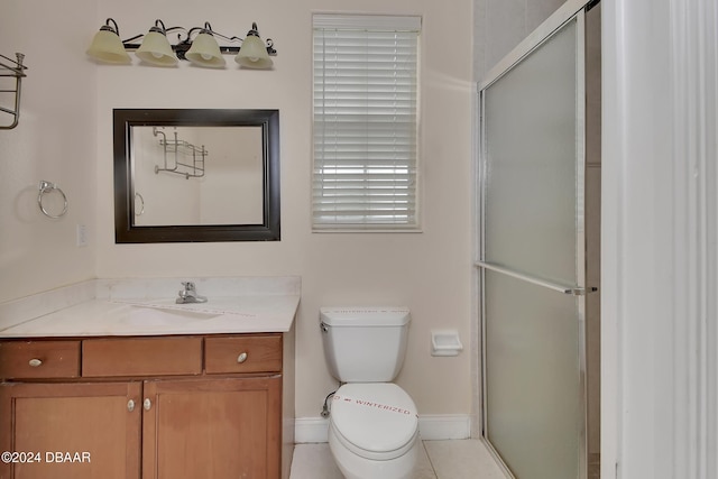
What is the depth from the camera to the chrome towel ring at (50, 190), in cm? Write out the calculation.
Edges: (50, 181), (50, 218)
True span across the view ≈ 15.2 cm
Span in pixels = 218 - 181 = 37 px
Focal length ≈ 390 px
Distance = focal length * true span / span in pixels = 390 * 15.2 / 37 = 160.2 cm
